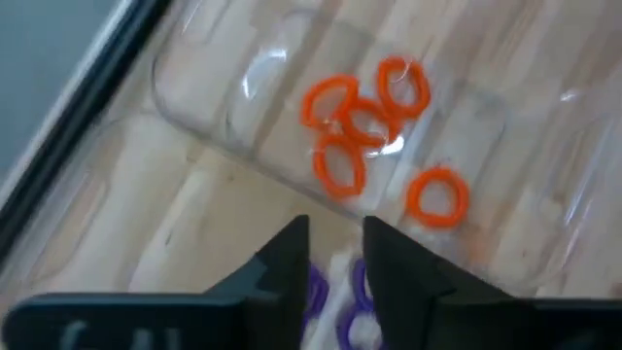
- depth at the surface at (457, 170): 28.0cm
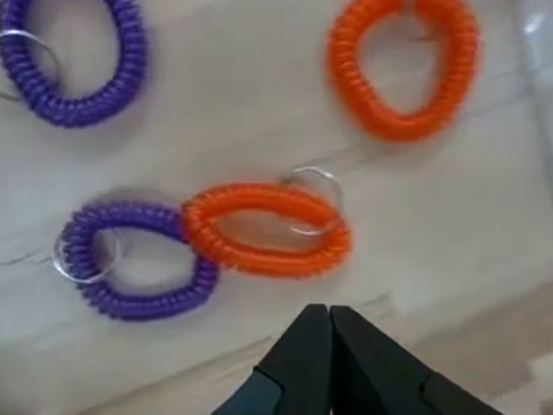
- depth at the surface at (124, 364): 21.4cm
